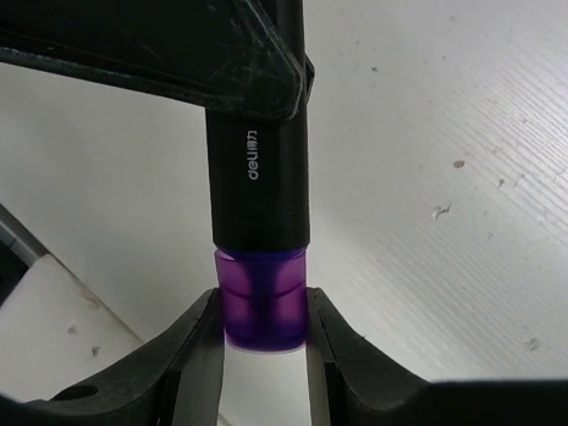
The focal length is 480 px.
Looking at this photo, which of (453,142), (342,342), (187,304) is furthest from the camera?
(187,304)

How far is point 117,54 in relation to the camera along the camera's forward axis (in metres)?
0.110

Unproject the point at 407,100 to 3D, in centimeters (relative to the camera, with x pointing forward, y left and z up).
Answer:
(27.1, -6.9, 6.2)

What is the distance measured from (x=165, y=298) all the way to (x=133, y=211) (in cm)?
5.7

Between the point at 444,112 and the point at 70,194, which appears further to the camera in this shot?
the point at 70,194

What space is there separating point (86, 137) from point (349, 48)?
16.9 centimetres

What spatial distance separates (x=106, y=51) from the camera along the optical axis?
11.0cm

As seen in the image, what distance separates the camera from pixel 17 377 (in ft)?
1.033

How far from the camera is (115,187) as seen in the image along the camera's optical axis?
0.986ft

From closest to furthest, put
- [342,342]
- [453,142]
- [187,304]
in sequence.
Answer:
[342,342]
[453,142]
[187,304]

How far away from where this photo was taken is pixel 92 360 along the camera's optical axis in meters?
0.305

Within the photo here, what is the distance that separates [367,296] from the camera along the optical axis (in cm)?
27.8

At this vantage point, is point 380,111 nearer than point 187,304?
Yes

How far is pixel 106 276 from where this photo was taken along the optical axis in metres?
0.303

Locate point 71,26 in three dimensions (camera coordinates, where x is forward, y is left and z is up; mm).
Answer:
(108, 47, 41)

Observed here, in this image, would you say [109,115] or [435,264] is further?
[109,115]

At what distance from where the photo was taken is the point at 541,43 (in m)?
0.259

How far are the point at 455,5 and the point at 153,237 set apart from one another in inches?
8.57

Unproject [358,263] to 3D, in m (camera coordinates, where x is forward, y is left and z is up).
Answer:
(0.278, -0.043, -0.029)

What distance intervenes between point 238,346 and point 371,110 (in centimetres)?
17.6

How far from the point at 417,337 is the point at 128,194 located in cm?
19.3

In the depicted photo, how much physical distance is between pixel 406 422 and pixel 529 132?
0.262 m

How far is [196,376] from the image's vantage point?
0.092 m
